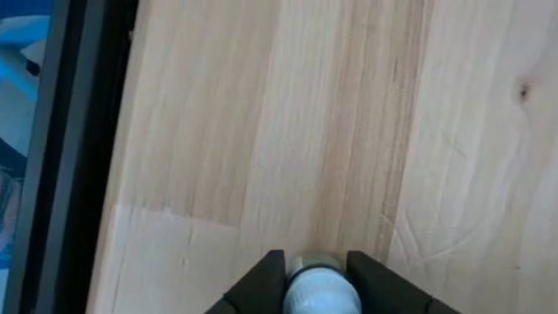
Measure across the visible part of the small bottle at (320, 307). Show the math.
Physical span ≈ 1.6 cm
Edge pixels: (283, 307), (361, 307)
Apparent span = 361 − 283 = 78 px
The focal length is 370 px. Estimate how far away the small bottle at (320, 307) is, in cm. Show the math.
Depth = focal length × physical span ÷ apparent span = 370 × 1.6 ÷ 78 = 7.6 cm
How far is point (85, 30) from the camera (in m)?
0.123
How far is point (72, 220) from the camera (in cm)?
12.5
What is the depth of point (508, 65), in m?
0.107
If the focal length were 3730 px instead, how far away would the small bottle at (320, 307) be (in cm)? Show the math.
Depth = focal length × physical span ÷ apparent span = 3730 × 1.6 ÷ 78 = 76.5 cm
